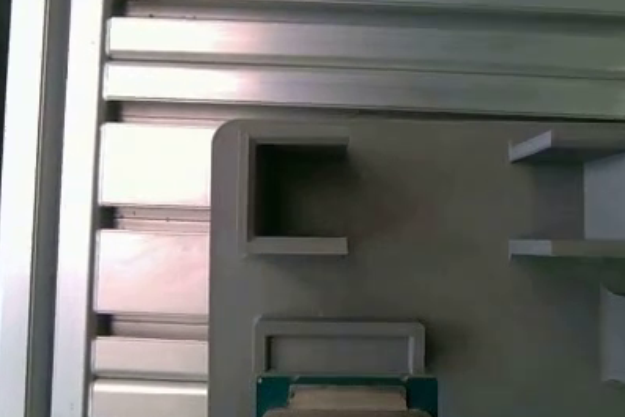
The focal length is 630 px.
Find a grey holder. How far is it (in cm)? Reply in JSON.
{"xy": [600, 180], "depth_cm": 21.3}
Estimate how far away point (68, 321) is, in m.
0.232
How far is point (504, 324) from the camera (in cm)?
22.4
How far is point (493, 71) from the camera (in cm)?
23.5
